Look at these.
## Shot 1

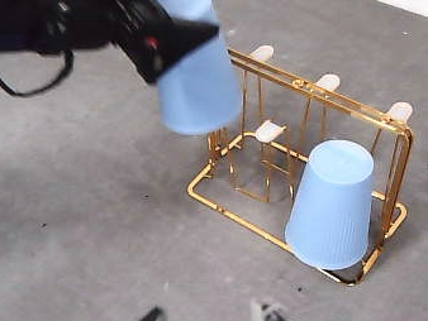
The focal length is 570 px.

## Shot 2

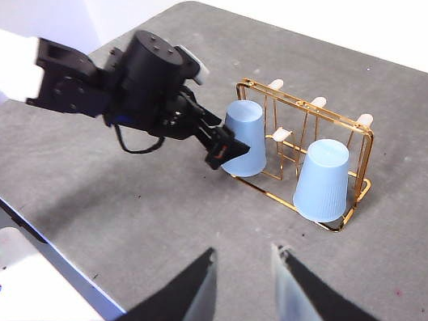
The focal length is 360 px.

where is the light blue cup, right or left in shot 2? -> right
